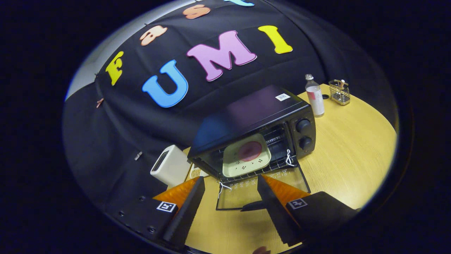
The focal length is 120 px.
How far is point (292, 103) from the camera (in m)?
0.222
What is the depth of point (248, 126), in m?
0.248
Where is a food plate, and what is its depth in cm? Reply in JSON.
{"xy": [246, 155], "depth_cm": 33.0}
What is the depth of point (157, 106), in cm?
70.7
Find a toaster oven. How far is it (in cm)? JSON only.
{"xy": [260, 123], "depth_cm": 23.5}
